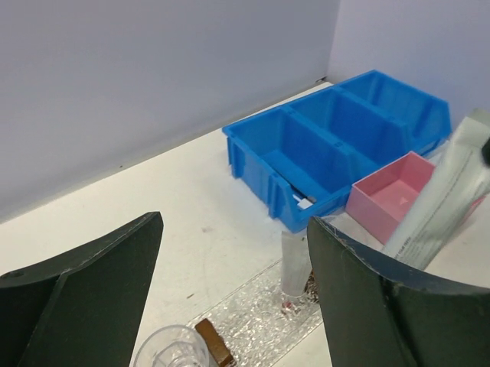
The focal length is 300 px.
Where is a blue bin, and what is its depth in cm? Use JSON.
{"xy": [307, 148], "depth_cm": 62.6}
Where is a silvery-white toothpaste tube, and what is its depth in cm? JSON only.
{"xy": [458, 183], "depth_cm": 19.8}
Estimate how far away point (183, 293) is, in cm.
47.9
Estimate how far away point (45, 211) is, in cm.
60.0
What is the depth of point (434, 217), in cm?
20.9
